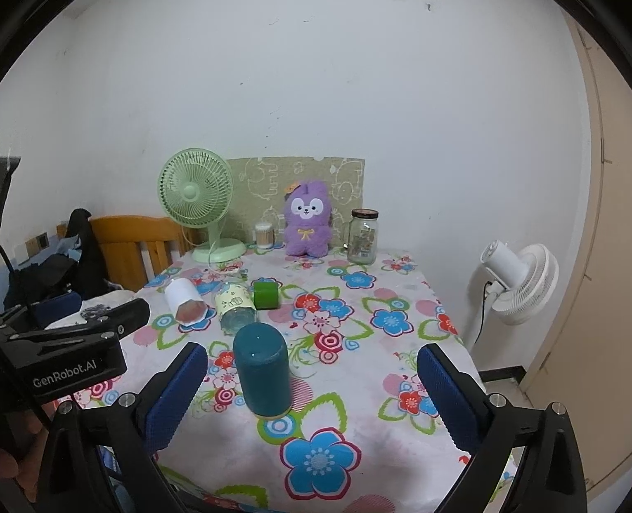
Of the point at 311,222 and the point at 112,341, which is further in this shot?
the point at 311,222

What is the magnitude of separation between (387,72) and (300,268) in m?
0.67

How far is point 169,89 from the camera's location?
25.86 inches

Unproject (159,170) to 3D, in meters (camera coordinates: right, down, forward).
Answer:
(-0.573, -0.326, 0.770)

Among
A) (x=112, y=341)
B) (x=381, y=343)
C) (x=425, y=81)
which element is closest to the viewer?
(x=112, y=341)

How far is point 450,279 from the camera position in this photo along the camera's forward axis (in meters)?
0.84

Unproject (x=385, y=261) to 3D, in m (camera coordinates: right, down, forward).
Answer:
(0.200, 0.014, 0.717)

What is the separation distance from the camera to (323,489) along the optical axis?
0.17 m

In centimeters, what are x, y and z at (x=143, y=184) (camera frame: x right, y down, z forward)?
(-65.8, -28.8, 78.9)

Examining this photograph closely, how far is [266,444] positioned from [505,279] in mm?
780

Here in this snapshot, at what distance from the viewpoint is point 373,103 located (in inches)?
26.13

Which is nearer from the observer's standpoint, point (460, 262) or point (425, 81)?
point (425, 81)

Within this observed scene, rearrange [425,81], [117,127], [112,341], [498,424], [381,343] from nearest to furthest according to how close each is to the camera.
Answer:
[498,424] → [112,341] → [381,343] → [425,81] → [117,127]

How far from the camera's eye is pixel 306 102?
2.220ft

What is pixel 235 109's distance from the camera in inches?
27.25

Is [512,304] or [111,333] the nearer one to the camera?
[111,333]

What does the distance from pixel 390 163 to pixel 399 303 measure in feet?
1.47

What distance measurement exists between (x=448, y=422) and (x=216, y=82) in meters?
0.95

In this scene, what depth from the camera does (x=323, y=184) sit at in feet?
2.46

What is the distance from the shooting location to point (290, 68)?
0.64 metres

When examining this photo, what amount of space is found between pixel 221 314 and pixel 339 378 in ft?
0.67

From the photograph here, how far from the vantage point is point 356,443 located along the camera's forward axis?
22.2 cm

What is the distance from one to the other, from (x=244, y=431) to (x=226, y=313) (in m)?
0.19
